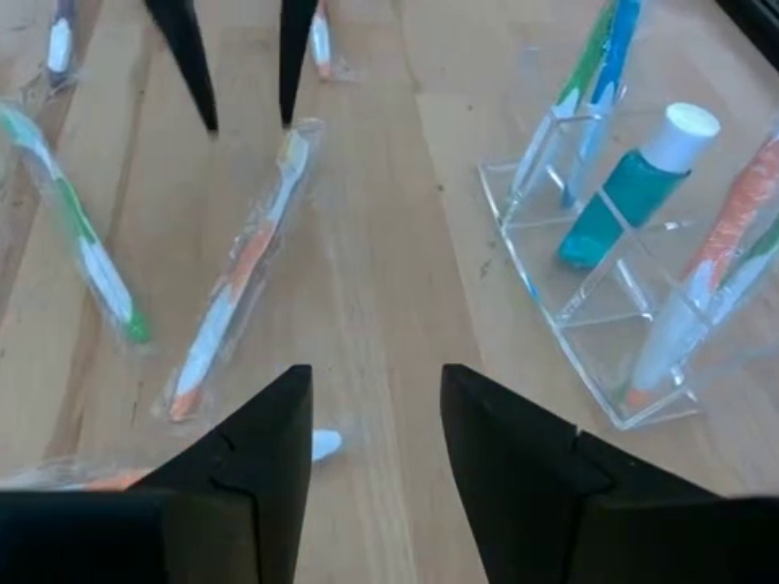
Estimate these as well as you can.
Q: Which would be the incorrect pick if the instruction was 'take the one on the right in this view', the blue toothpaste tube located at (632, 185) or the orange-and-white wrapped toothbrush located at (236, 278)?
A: The orange-and-white wrapped toothbrush.
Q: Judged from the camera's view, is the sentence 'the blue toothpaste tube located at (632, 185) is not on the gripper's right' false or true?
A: False.
